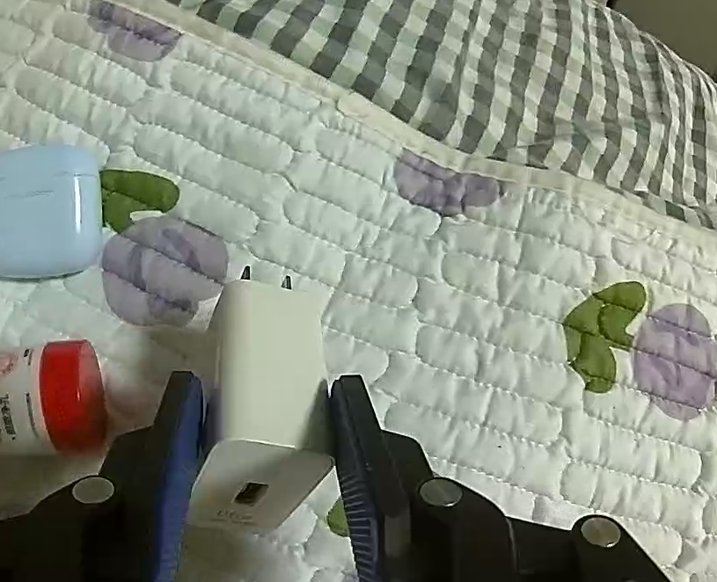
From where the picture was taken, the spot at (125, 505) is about 7.3 cm away.
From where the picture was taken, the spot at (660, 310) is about 18.5 cm away.
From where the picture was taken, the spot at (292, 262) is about 19.1 cm away.
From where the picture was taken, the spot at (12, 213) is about 15.9 cm away.
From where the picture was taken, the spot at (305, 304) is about 14.1 cm away.
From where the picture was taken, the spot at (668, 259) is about 19.3 cm away.
